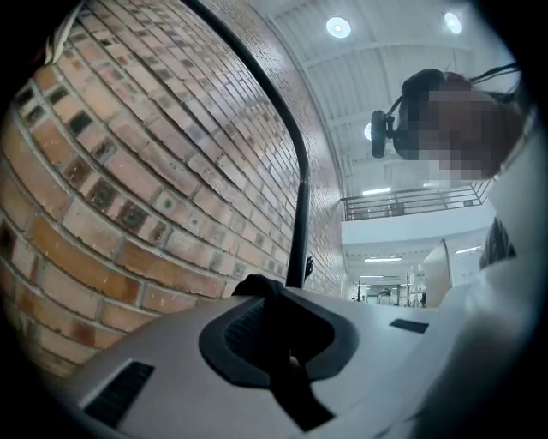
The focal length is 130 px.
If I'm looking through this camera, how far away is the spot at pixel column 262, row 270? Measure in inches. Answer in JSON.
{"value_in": 18.3}

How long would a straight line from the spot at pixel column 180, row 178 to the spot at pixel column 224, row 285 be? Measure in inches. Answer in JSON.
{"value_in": 11.8}

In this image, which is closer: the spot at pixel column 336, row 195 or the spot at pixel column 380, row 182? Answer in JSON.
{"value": "spot at pixel column 336, row 195"}

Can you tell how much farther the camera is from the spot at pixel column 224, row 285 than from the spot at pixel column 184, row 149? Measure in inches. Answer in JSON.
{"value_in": 2.5}

